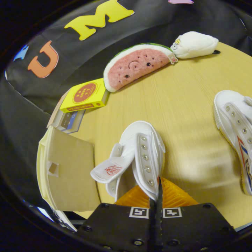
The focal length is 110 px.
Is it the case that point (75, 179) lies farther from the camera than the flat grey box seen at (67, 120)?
no

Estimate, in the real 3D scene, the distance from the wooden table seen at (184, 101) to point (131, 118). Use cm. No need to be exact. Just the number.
15

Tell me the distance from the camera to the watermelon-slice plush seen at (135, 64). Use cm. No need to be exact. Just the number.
34

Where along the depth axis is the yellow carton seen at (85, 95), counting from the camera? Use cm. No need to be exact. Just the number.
48

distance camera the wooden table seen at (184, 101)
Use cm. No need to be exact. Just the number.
24

